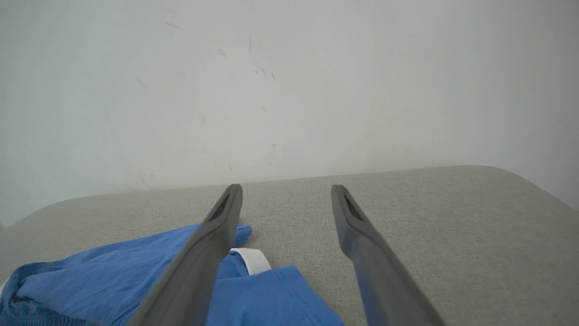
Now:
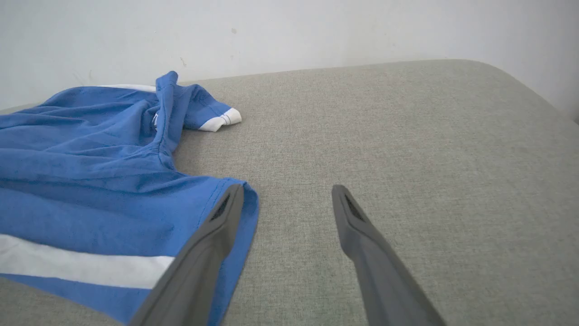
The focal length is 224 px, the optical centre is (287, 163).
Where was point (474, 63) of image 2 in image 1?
[485, 166]
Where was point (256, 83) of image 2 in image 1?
[292, 188]
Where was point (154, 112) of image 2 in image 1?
hidden
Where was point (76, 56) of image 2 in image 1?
[144, 160]
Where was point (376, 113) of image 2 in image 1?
[401, 222]
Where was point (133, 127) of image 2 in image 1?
hidden
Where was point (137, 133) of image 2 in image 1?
hidden
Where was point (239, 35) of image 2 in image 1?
[276, 146]
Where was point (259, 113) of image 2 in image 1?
[298, 220]
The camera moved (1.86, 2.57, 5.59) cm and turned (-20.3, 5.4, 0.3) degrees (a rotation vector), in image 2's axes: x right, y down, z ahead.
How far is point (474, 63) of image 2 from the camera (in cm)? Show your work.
In image 1: (485, 166)
Lens distortion: too large to triangulate
Depth: about 37.5 cm
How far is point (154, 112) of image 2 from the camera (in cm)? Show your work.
In image 1: hidden, so can't triangulate
Depth: about 23.4 cm
